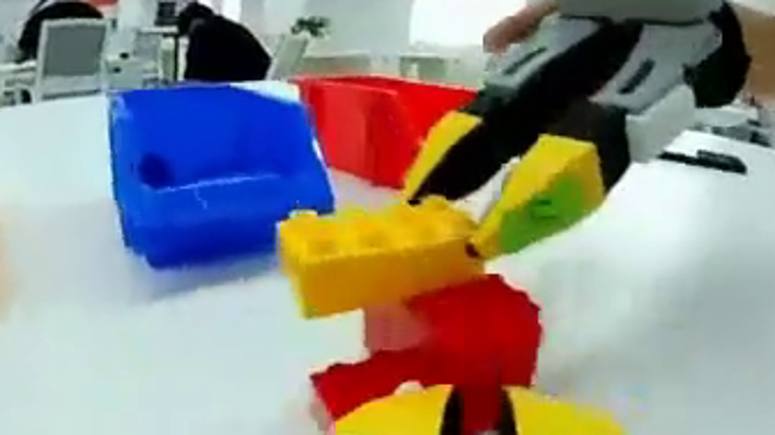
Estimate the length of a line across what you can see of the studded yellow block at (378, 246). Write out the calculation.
Actual size ≈ 2.8 cm
Opposite edges: (371, 213), (390, 303)
Size in the image = √((390 − 371)² + (303 − 213)²) = 92 px
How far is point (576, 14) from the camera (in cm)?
22.6
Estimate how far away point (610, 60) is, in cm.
21.5
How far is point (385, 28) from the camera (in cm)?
540.0
